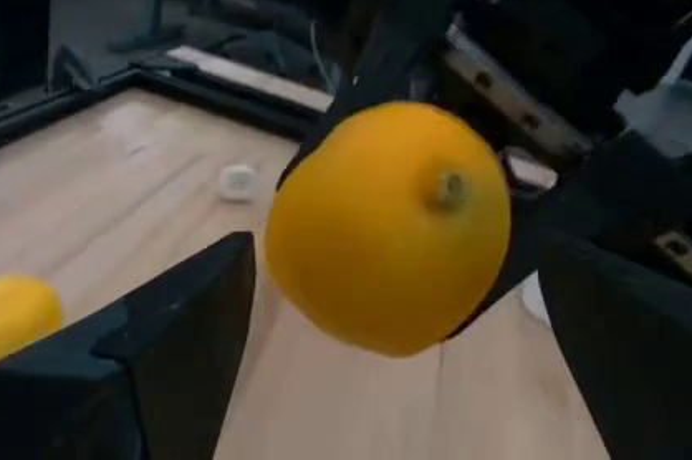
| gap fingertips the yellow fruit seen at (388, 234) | 0.4 inches |
